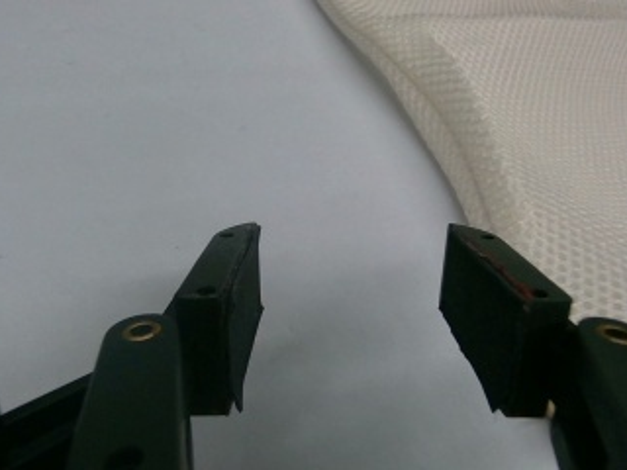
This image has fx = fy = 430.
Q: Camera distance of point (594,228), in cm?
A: 15.5 cm.
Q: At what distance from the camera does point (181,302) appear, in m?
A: 0.072 m.
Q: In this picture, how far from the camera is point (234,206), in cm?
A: Maybe 14.8 cm.
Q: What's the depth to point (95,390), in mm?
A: About 56 mm.
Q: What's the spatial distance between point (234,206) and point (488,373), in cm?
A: I'd say 9.8 cm.
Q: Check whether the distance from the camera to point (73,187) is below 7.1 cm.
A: No
